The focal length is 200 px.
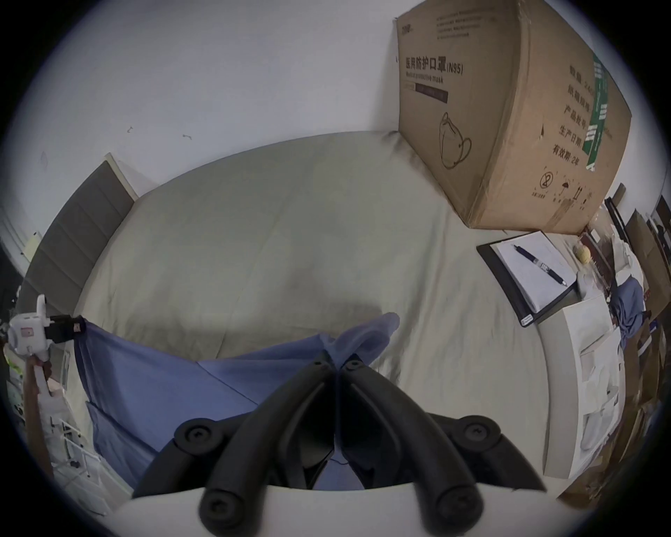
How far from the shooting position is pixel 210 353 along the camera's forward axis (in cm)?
24.0

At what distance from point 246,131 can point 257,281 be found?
0.73 m

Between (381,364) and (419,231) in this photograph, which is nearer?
(381,364)

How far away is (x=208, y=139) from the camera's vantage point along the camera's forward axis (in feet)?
2.12

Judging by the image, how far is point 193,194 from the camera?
0.54 metres

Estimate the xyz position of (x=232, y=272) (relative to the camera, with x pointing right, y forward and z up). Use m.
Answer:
(-0.181, 0.321, -0.007)

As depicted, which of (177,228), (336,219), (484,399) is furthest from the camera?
(177,228)

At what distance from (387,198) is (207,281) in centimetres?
38.9

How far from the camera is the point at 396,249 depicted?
312mm

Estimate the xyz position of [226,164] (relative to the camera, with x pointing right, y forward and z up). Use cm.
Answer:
(-42.3, 63.6, 40.9)

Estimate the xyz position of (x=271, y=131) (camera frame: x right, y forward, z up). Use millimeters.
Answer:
(-265, 670, 566)

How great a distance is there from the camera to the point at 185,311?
284mm

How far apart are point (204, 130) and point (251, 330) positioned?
894 millimetres

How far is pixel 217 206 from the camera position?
0.46m

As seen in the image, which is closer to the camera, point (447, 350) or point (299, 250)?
point (447, 350)

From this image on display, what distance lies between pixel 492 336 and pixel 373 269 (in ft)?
0.68

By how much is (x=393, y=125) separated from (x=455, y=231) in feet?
2.03

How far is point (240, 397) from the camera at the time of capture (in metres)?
0.20

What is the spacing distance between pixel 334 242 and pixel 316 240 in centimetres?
3.2

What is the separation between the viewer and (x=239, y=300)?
288mm

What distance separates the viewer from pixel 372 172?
0.46 metres

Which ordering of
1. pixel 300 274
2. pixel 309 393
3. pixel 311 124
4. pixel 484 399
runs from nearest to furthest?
pixel 309 393
pixel 484 399
pixel 300 274
pixel 311 124

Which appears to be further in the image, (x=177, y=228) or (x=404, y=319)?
(x=177, y=228)
